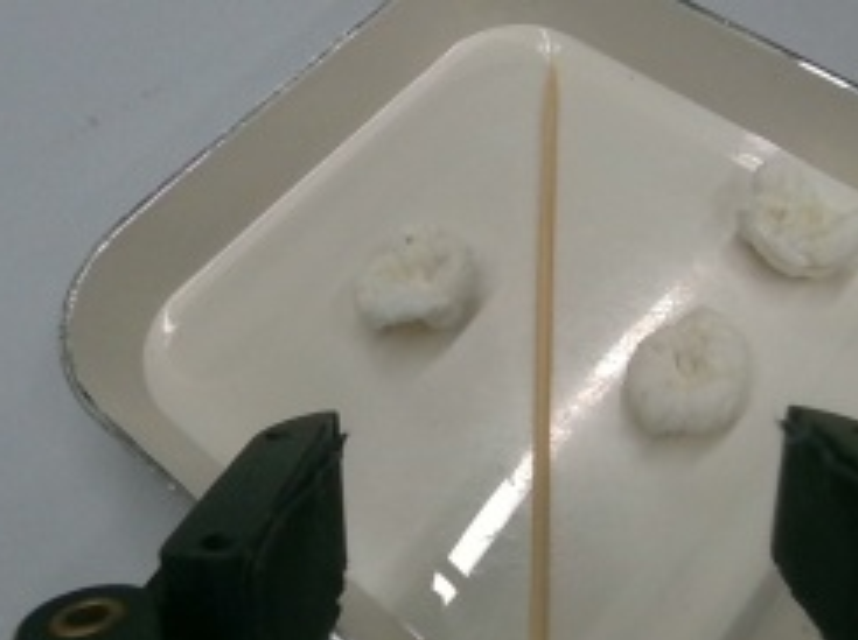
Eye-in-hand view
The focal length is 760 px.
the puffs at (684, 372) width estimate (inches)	0.9
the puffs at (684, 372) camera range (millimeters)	143
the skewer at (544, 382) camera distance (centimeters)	15.2
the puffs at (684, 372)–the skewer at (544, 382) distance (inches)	1.1
